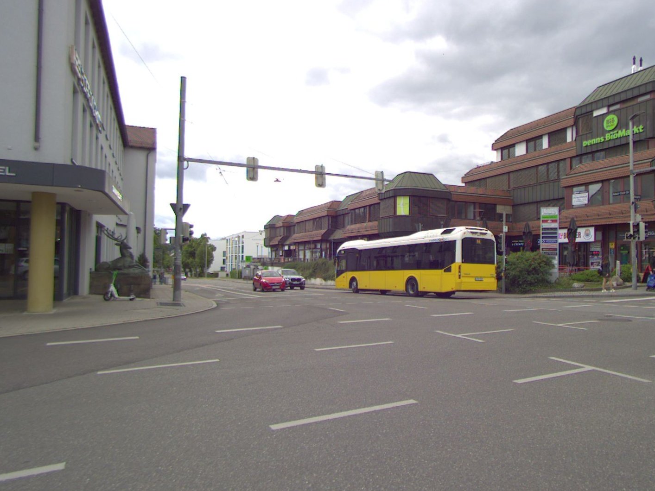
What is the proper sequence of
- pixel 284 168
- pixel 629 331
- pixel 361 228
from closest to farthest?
pixel 629 331
pixel 284 168
pixel 361 228

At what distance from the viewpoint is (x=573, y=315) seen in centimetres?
1150

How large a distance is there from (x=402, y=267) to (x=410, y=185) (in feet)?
63.5

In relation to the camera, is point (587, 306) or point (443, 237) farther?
point (443, 237)

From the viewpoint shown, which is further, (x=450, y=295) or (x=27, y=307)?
(x=450, y=295)

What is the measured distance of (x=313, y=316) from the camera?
12.1 m

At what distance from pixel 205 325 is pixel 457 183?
3951 centimetres

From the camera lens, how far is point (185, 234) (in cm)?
1902

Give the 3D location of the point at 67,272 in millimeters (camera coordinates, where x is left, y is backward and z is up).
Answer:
(9174, -16695, -928)

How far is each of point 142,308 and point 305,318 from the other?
19.6 ft

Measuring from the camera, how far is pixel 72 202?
15966 mm

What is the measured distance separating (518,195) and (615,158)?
14844mm

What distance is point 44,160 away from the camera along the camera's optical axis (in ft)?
42.2

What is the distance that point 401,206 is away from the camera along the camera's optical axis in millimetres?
42316

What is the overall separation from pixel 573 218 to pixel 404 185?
14.7 meters

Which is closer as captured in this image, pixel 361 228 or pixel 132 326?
pixel 132 326

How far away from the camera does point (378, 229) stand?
44862 mm

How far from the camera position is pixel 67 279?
1664 centimetres

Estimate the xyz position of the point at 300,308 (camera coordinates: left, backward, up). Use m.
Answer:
(0.84, -14.43, -1.90)

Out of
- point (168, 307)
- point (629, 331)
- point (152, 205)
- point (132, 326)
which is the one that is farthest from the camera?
point (152, 205)

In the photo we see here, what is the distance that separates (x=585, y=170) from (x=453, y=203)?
13809 millimetres

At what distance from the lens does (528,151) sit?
1807 inches

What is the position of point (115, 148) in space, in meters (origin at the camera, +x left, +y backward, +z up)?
(14.47, -32.02, 6.36)
